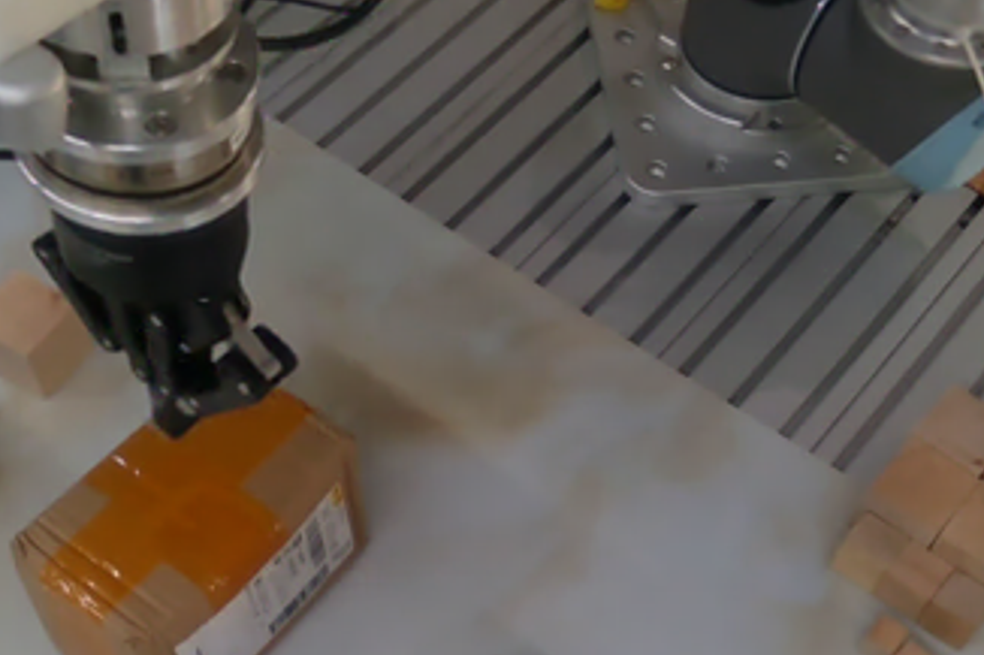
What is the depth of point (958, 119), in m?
0.855
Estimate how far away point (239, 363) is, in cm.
57.6
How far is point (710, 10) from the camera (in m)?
0.956
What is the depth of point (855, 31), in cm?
87.7
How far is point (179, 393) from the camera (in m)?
0.614
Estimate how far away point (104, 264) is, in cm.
51.8
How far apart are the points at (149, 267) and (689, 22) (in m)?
0.604
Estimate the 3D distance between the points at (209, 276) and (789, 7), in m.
0.538
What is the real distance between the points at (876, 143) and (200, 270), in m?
0.547
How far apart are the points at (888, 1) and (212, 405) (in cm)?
50.3
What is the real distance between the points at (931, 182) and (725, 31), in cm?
17.9
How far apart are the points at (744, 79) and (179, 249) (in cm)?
59.1
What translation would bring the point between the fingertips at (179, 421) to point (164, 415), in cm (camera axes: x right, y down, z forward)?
-0.3, -0.2, -2.0
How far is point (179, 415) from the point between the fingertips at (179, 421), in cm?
2.1
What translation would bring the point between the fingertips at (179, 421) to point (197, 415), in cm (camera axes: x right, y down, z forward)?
1.3, -0.1, -2.1
